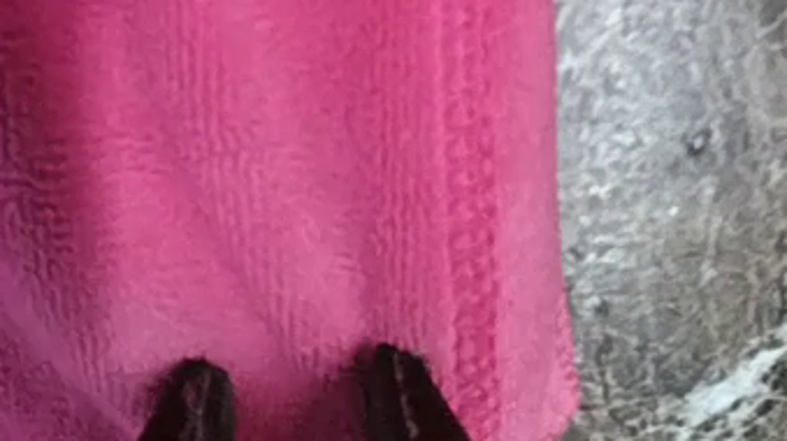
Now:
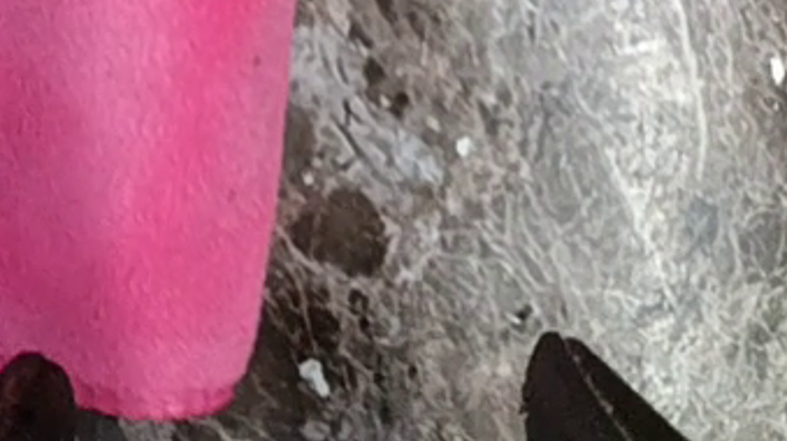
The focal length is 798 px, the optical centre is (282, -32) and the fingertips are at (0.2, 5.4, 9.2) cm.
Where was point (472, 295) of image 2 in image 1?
[646, 104]
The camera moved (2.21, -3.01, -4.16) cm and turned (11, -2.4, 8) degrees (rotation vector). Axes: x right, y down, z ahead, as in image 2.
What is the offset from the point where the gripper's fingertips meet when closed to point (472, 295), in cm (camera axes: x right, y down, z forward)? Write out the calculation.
Match in image 1: (646, 104)
Lens distortion: significant, but it mostly cancels in the depth
Corrected for the turn = (646, 104) rotated by (-11, 2.4, -8) degrees = (733, 214)
Parallax in x = 733 - 472 = 261 px
Pixels from centre = 733 - 282 = 451 px
Depth = (focal length × move right - pixels from centre × move ahead) / parallax = (798 × 2.21 - 451 × (-4.16)) / 261 = (1763.58 - (-1876.16)) / 261 = 3639.74 / 261 = 13.9 cm
Right of the camera ≈ 3.6 cm
Down from the camera ≈ 6.2 cm
Offset = (right, down, depth) - fingertips = (3.6, 6.2, 13.9) - (0.2, 5.4, 9.2) = (3.4, 0.8, 4.7) cm
If I closed now, would that point be between the fingertips? no
